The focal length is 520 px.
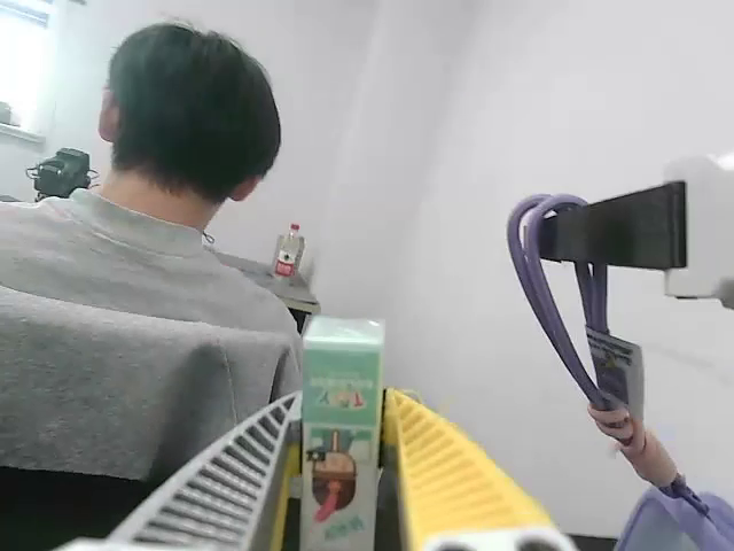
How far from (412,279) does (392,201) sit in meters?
0.30

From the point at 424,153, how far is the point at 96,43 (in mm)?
1187

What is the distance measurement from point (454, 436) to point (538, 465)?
1.01 m

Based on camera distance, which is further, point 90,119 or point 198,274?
point 90,119

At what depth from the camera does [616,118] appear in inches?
41.39

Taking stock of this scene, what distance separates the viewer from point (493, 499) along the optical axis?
85mm

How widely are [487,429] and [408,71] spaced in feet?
4.21

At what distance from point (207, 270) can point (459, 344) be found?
3.112 feet

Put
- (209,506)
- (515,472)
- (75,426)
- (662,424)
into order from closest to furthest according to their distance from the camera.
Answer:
1. (209,506)
2. (75,426)
3. (662,424)
4. (515,472)

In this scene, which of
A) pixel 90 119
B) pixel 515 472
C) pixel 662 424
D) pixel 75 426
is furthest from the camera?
pixel 90 119

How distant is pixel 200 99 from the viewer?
54.2cm

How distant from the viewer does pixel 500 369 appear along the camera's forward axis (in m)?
1.20

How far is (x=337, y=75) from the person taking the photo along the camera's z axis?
1.93 meters

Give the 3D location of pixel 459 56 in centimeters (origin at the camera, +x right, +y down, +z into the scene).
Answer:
(36.4, -74.0, 180.5)

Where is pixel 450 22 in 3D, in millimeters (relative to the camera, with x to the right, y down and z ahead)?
(334, -865, 1820)

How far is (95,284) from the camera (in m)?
0.50

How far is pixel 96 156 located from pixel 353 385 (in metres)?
1.99

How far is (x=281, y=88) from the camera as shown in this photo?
1911 millimetres

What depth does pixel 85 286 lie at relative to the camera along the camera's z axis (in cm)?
49.5

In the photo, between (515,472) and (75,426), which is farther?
(515,472)

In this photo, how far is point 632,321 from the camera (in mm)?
886

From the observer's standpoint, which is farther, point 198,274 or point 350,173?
point 350,173

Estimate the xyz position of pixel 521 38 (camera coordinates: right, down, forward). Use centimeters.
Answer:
(48.2, -67.0, 150.9)
